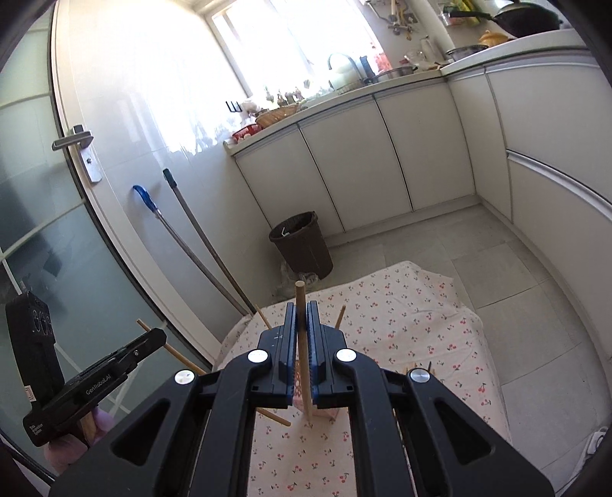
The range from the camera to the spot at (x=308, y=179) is 1193 millimetres.
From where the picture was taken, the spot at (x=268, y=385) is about 70 millimetres away.
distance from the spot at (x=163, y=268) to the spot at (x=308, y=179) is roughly 839 millimetres
